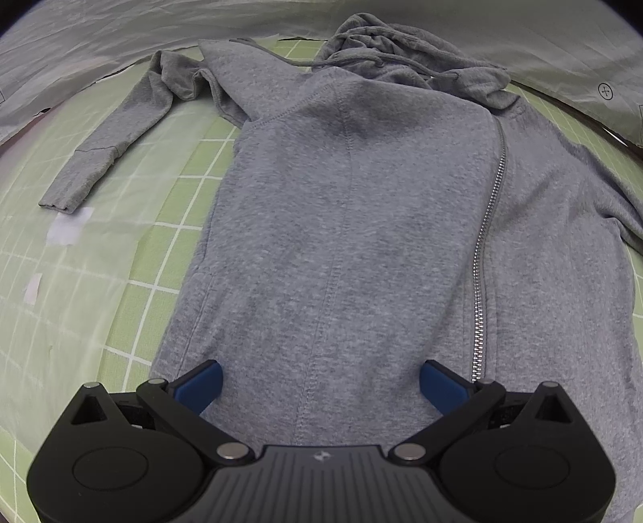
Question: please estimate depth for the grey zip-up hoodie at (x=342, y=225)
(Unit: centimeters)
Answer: Its depth is about 16.6 cm.

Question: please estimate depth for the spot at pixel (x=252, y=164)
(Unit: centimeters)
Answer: Its depth is about 18.1 cm.

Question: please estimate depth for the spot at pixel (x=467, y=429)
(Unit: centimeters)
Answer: Its depth is about 6.5 cm.

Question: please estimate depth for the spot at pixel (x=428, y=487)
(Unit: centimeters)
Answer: Its depth is about 4.8 cm.

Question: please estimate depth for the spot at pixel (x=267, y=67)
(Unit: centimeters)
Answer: Its depth is about 21.7 cm.

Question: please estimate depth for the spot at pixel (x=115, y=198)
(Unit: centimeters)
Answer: Its depth is about 20.3 cm.

